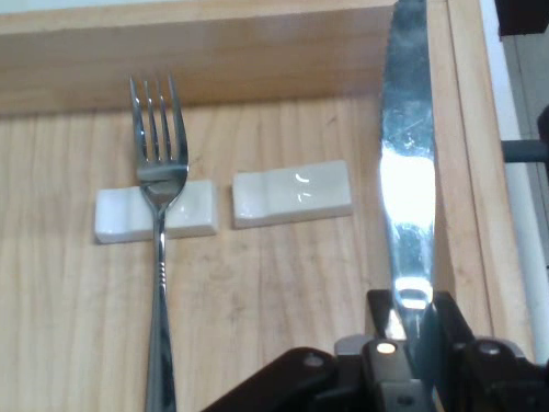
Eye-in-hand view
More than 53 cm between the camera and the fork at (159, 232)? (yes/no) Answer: no
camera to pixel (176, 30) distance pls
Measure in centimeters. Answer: 38.8 cm
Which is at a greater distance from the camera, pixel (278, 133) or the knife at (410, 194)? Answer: pixel (278, 133)
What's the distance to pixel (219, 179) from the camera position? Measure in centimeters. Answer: 44.1 cm
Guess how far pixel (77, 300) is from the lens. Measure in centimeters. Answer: 41.8 cm
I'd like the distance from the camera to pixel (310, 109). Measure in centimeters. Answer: 45.4 cm
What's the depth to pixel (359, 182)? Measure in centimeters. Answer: 43.1 cm
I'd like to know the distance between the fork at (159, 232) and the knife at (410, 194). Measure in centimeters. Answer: 26.0 cm
